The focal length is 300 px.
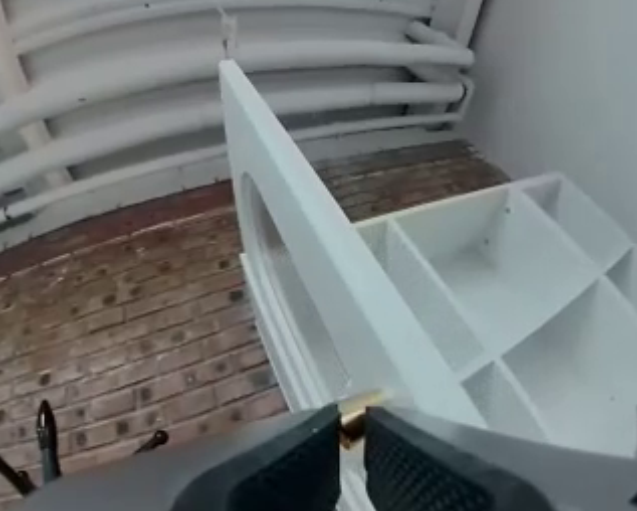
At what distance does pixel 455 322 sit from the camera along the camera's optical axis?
18.01 inches

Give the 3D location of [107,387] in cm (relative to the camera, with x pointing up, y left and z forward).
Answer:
(-31.0, 51.0, 62.8)

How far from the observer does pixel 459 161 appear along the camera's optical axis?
1.330 m

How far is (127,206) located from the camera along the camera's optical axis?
1018 millimetres

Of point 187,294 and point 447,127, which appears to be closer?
point 187,294

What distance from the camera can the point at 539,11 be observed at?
0.855 m

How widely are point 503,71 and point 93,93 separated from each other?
1579 mm

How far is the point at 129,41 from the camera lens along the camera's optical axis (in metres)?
0.907

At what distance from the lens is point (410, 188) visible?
1.156m

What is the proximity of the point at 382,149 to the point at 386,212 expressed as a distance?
0.438 m

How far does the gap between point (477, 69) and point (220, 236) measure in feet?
4.683

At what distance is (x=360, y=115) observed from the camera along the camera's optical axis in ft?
4.718

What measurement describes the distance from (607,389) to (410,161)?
111.2 cm

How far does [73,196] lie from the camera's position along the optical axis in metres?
0.870

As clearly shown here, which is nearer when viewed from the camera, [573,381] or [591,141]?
[573,381]

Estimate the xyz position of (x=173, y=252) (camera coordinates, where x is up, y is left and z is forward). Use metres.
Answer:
(0.010, 0.442, 0.897)

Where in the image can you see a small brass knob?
(354, 415)

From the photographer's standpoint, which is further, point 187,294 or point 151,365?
point 187,294
